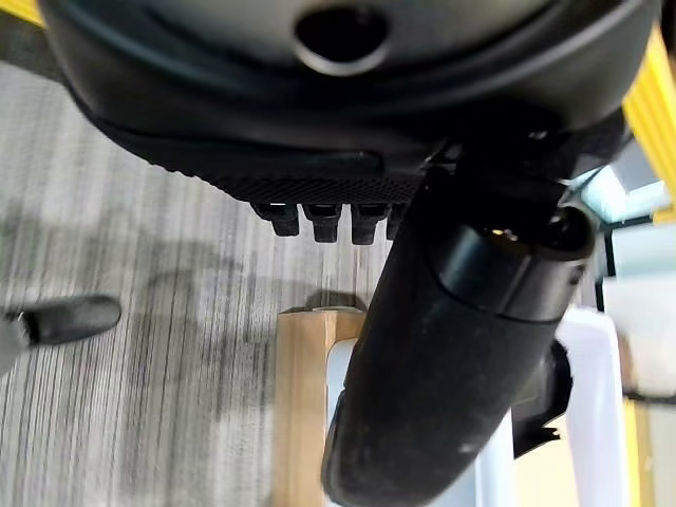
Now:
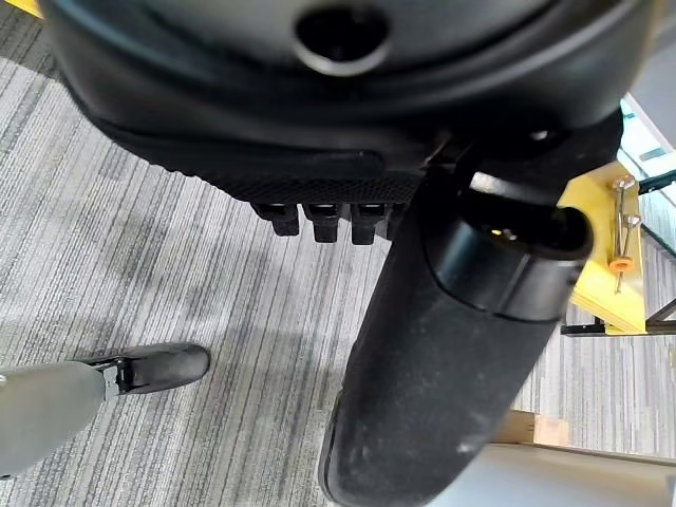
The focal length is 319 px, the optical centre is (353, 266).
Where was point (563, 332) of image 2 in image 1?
hidden
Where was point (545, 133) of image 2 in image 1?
on the gripper
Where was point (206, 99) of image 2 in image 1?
on the gripper
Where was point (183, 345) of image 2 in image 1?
[90, 299]
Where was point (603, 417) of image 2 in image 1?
hidden
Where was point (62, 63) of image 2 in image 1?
on the gripper
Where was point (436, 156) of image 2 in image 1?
on the gripper
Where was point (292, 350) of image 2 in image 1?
[211, 292]
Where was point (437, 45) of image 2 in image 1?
on the gripper
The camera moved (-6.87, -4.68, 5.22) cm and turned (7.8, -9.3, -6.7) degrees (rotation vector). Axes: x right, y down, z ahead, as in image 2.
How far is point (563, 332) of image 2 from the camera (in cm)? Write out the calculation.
Same point in image 1: hidden, so can't triangulate
Depth by eye ≈ 102.7 cm
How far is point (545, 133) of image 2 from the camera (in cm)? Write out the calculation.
Same point in image 1: it moves with the camera, so can't triangulate
Depth by eye ≈ 5.5 cm
